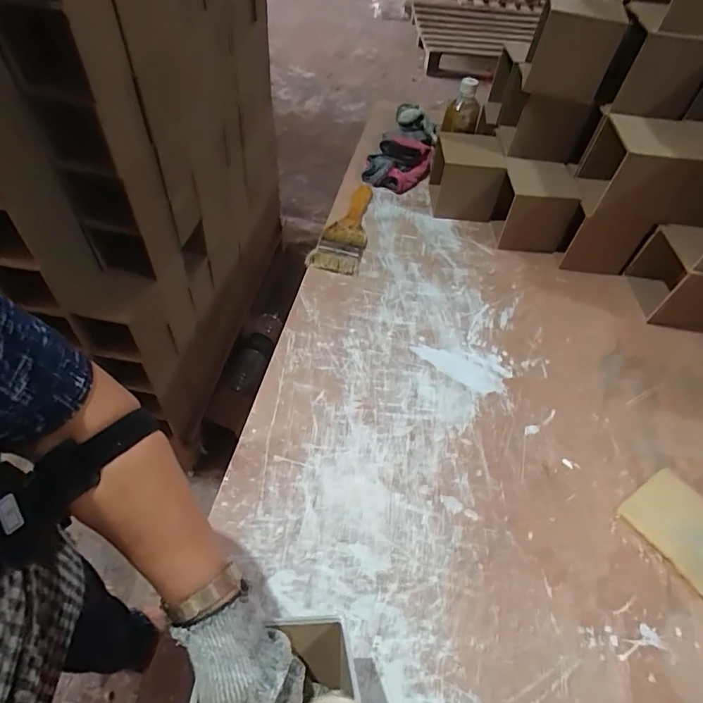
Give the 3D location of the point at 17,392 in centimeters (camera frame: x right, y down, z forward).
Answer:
(-19.4, 2.4, 27.1)

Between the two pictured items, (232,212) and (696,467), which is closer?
(696,467)

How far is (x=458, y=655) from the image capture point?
1.451ft

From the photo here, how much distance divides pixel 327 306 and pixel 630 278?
538mm

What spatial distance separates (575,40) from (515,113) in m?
0.17

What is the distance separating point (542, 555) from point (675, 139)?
67.3cm

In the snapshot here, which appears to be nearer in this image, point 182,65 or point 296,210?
point 182,65

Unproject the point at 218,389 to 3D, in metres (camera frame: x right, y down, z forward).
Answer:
(-0.394, 0.114, 1.382)

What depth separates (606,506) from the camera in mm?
549

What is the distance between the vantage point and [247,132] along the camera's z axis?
4.333ft

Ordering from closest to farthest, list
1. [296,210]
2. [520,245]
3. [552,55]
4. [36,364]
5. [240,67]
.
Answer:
[36,364]
[552,55]
[520,245]
[240,67]
[296,210]

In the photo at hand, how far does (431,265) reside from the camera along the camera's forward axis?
31.32 inches

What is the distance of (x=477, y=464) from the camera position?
0.57 m

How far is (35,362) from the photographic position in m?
0.28

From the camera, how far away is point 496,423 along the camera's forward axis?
608 millimetres

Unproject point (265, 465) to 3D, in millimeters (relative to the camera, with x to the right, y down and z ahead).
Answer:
(-101, 133, 545)

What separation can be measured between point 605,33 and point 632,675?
0.80 meters

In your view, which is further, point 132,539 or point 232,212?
point 232,212

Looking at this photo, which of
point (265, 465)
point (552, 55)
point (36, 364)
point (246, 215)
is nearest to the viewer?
point (36, 364)

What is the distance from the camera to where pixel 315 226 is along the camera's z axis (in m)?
2.00

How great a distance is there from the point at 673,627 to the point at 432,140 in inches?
36.26

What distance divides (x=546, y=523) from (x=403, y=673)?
226 mm

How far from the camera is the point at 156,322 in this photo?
3.213 ft
